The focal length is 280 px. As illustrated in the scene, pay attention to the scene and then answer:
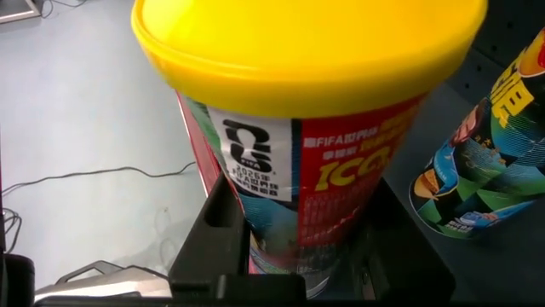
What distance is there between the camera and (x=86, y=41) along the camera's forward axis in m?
1.99

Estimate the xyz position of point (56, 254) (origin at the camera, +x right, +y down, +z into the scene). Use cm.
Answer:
(-87.4, 39.3, 115.1)

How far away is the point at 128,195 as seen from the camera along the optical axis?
4.189 feet

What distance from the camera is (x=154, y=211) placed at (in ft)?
4.02

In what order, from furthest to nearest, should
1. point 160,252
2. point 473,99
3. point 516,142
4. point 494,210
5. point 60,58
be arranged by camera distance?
point 60,58 > point 160,252 > point 473,99 > point 494,210 > point 516,142

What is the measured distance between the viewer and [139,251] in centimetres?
113.0

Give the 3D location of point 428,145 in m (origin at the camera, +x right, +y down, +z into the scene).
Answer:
(0.167, -0.013, 0.297)

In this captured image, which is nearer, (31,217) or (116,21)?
(31,217)

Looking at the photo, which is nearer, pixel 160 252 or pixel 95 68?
pixel 160 252

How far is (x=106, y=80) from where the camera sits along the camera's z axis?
68.11 inches

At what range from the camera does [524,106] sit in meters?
0.14

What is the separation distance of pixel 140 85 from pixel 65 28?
102.8 centimetres

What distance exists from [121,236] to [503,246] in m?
1.27

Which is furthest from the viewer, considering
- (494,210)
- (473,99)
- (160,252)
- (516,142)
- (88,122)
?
(88,122)

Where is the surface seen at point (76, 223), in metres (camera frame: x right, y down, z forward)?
(-0.843, 0.286, 1.218)

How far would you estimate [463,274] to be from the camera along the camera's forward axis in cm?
21.6

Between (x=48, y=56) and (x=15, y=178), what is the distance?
3.284ft

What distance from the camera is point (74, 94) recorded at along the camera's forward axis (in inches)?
66.27

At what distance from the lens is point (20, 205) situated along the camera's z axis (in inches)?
50.79

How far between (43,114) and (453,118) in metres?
1.99

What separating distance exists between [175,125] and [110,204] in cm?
49.1

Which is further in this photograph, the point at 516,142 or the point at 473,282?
the point at 473,282

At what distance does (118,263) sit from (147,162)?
471 mm
